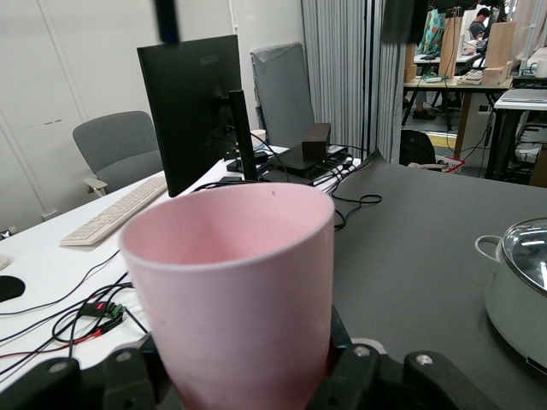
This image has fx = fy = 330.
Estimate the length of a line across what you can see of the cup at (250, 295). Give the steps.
Real size ≈ 5.8 cm
Opposite edges: (137, 295), (332, 295)
Size in pixels = 332 − 137 = 195 px
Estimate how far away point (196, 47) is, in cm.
79.6
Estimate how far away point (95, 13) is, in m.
1.948
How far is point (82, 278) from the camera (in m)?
0.778
